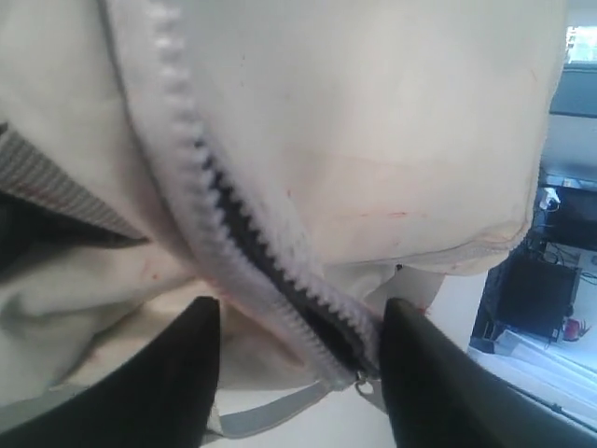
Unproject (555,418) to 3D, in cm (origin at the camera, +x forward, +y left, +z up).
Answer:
(7.0, -3.9, -3.3)

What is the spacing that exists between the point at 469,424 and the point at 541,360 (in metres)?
3.442

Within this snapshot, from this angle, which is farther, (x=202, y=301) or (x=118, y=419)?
(x=202, y=301)

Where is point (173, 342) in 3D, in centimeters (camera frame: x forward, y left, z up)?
(8.9, 2.4, -2.7)

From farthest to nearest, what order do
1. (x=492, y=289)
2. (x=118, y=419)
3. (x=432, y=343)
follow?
(x=492, y=289)
(x=432, y=343)
(x=118, y=419)

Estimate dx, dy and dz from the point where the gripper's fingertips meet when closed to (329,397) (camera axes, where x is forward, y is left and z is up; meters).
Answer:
(0.303, -0.027, -0.146)

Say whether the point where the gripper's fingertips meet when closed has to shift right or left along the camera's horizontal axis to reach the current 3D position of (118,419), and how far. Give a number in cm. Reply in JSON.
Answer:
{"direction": "left", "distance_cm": 2.7}

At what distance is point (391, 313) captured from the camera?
0.359ft

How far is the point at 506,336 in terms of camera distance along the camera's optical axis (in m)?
3.260

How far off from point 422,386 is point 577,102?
7.461 feet

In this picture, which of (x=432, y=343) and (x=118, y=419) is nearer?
(x=118, y=419)

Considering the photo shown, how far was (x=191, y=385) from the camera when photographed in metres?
0.090

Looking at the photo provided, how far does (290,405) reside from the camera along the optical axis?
1.165ft

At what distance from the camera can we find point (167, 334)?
3.63 inches

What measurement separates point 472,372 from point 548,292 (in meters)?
3.518

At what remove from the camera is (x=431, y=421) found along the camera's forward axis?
0.274 ft

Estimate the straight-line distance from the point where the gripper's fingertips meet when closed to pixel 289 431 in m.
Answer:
0.309

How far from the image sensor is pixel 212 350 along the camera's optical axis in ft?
0.346

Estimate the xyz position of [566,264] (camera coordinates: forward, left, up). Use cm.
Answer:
(334.0, -193.6, -44.4)

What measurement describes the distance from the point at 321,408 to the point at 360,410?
81mm

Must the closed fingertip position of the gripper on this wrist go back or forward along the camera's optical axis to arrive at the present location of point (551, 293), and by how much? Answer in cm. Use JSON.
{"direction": "forward", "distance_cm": 300.2}

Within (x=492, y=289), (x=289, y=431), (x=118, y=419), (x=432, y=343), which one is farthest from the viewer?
(x=492, y=289)

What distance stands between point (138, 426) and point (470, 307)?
0.687 m

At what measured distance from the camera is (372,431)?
508 millimetres

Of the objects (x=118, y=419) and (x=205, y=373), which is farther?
(x=205, y=373)

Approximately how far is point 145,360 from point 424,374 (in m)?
0.051

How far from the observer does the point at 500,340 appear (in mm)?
3173
